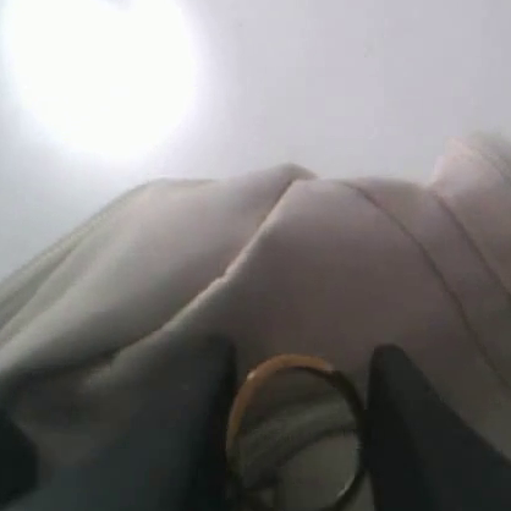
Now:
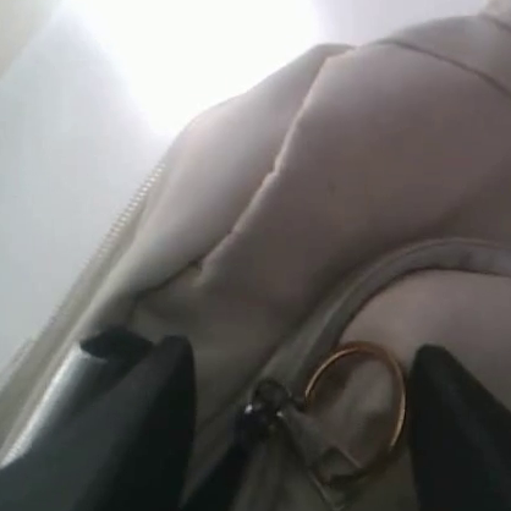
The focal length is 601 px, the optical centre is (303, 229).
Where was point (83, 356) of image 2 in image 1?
out of view
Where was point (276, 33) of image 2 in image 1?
[188, 95]
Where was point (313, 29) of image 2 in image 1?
[225, 106]
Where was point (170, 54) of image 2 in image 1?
[68, 70]
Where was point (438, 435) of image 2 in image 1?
on the gripper
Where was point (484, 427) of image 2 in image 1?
on the gripper
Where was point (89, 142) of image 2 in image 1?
out of view
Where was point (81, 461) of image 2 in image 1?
on the gripper
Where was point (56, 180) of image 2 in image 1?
out of view
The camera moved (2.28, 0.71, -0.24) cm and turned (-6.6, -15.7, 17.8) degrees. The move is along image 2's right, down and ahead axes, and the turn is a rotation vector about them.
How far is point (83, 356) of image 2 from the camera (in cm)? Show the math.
Same point in image 1: out of view, so can't triangulate
Depth ≈ 10.5 cm
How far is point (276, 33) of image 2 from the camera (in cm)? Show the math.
Same point in image 1: (188, 95)
Lens distortion: small
Corrected for the turn = (188, 95) rotated by (6.6, 15.7, -17.8) degrees = (304, 42)
Shift in x = 304 - 276 = 28 px
Pixels from centre = 304 - 303 = 1 px
Depth = (focal length * move right - pixels from centre * move ahead) / shift = (601 * 2.28 - 1 * (-0.24)) / 28 = (1370.28 - (-0.24)) / 28 = 1370.52 / 28 = 48.9 cm
